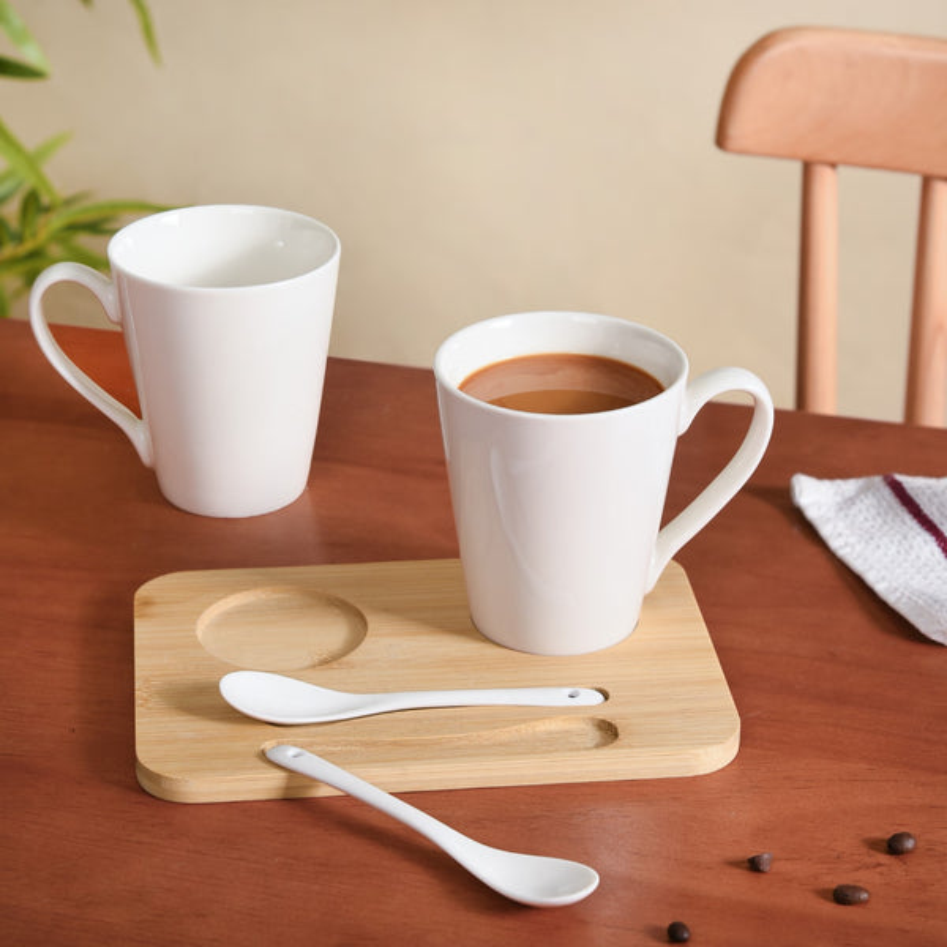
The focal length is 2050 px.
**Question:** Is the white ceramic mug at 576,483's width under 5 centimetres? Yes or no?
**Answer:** No.

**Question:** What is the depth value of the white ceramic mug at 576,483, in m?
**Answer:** 0.696 metres.

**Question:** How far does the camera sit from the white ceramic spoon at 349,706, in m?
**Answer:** 0.704 metres.

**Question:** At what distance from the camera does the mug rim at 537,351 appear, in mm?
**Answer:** 762 millimetres.

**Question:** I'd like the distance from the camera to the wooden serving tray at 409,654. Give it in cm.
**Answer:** 73.5 centimetres.

